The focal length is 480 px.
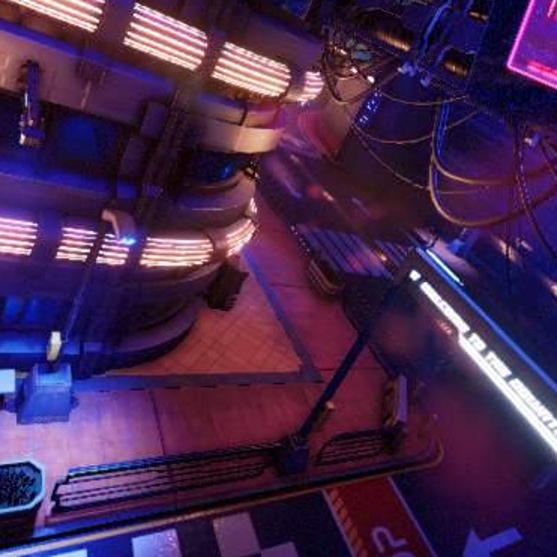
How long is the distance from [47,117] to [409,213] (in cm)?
3482

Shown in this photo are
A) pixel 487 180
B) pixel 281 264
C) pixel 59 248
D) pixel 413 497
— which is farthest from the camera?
pixel 281 264

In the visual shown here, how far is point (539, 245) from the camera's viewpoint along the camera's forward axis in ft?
103

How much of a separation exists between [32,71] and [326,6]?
27.7 ft

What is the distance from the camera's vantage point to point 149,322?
14891 mm

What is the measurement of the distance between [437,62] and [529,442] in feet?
30.6

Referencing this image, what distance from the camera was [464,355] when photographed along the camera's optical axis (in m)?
9.31

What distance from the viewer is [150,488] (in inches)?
475

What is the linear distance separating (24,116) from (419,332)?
20.8 m

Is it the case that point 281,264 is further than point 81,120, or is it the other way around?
point 281,264

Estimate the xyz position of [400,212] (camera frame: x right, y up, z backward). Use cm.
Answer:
(1018, 559, -3846)

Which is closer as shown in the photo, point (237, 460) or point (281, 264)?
point (237, 460)

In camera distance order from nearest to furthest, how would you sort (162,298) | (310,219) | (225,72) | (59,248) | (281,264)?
(225,72)
(59,248)
(162,298)
(281,264)
(310,219)

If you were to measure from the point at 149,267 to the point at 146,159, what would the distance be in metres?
3.04

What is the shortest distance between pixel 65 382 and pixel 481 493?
44.2 ft

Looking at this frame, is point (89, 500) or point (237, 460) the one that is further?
point (237, 460)

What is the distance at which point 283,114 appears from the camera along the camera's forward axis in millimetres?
14183

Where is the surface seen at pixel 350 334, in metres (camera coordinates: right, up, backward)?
(3.21, -2.28, -20.87)

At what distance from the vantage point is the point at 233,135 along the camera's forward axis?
1116 centimetres

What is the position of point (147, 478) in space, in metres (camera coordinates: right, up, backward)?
(-2.92, -4.52, -12.22)

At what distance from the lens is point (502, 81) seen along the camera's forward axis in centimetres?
980

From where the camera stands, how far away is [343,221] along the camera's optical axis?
32.5 meters

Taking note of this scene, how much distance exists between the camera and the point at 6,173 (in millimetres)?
9893
